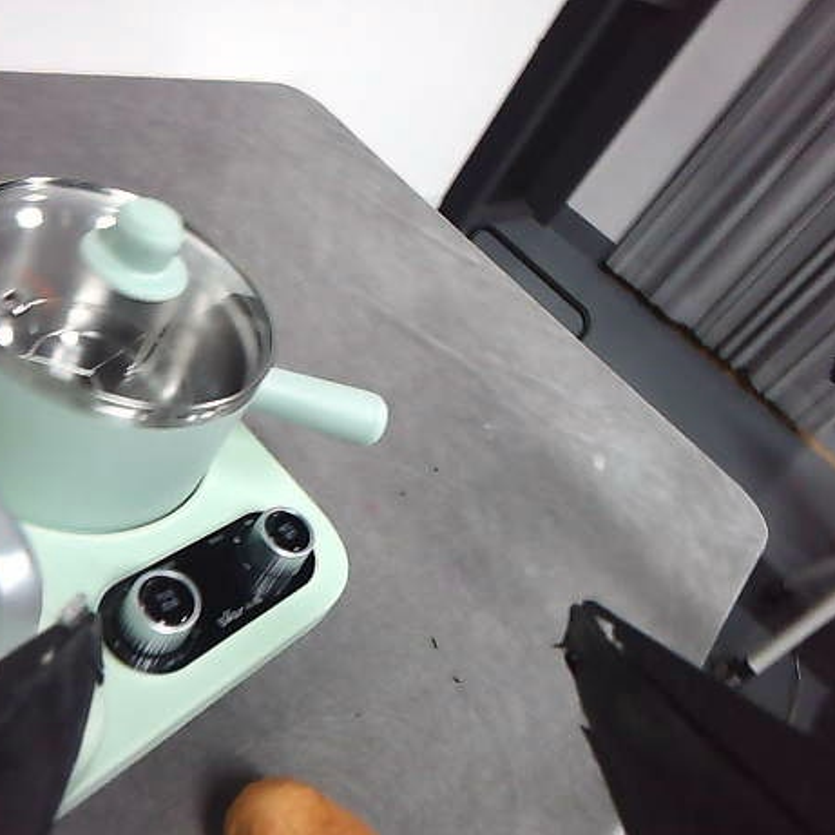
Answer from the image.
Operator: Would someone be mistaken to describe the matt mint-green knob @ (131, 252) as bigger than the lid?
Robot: Yes.
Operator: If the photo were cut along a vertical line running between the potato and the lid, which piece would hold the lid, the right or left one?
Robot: Left.
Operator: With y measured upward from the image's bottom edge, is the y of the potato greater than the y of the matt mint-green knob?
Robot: No.
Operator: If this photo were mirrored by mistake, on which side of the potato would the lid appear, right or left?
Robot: Right.
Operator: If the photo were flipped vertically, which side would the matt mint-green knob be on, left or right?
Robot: Left.
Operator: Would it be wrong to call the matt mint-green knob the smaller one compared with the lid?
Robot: No.
